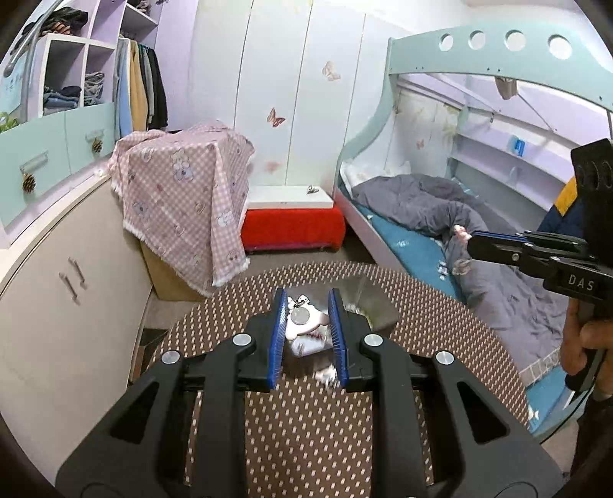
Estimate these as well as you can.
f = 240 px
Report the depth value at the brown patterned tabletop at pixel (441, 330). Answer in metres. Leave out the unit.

0.326

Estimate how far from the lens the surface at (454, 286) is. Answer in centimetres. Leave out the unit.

84.1

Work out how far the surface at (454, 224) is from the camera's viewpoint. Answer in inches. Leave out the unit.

40.1

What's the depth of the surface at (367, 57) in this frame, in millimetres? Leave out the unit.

1289

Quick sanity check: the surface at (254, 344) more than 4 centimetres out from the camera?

yes

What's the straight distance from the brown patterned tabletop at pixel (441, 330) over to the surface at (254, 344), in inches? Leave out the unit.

14.4

